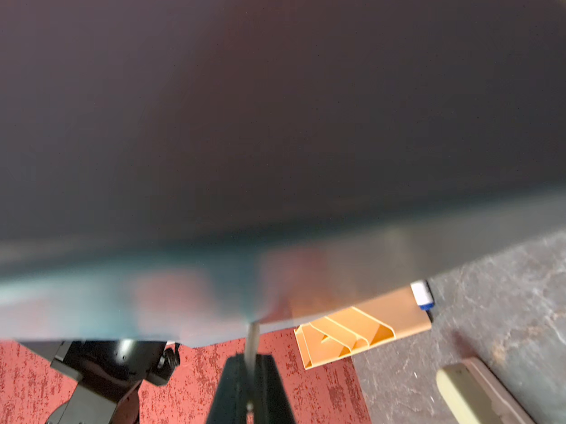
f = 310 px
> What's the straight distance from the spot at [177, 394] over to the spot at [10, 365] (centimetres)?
36.8
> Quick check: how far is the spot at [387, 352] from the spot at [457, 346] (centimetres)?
16.6
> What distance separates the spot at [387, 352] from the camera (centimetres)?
47.3
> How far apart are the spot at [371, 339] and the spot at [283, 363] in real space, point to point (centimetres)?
32.3
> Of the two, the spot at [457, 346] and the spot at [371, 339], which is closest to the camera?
spot at [457, 346]
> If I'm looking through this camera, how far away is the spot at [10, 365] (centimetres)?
59.7
